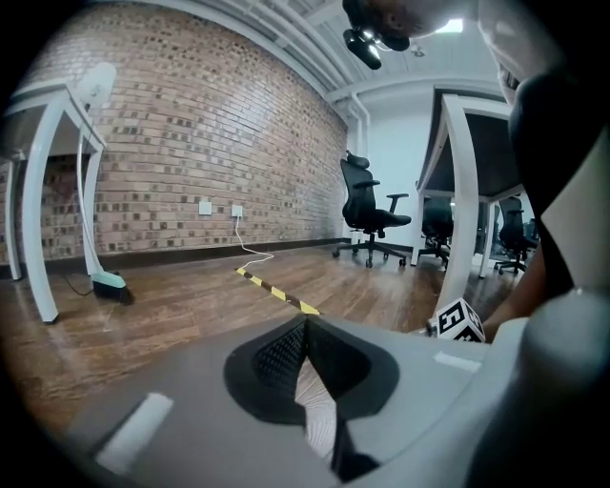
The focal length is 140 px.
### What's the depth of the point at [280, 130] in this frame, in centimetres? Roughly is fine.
128 centimetres

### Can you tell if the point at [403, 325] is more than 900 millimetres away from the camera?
Nope

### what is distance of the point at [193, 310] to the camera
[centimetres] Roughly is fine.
38 centimetres

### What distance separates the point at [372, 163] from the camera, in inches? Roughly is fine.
84 inches

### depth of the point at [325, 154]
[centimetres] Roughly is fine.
193 centimetres

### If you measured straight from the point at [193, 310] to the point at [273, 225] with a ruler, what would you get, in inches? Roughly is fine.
43 inches

